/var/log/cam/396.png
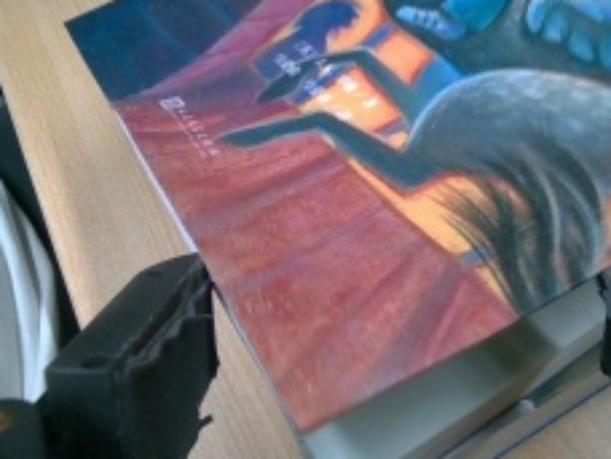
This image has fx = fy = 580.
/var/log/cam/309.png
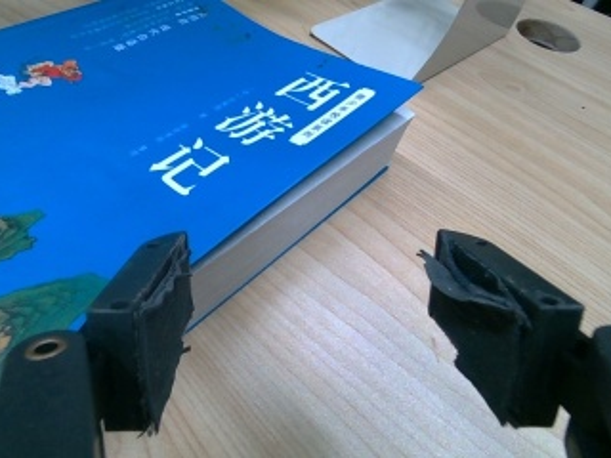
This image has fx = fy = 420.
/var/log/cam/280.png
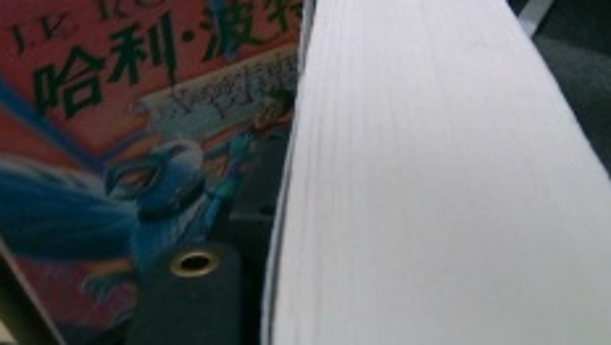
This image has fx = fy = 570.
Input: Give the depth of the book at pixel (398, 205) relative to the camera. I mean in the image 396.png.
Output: 124 mm.
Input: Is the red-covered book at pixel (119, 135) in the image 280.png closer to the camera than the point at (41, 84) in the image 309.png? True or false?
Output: False.
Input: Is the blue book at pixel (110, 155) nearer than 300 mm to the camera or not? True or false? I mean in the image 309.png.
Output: True.
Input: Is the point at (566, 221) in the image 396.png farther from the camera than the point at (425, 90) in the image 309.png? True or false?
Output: False.
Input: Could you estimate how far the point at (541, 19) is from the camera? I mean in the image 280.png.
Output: 1637 mm.
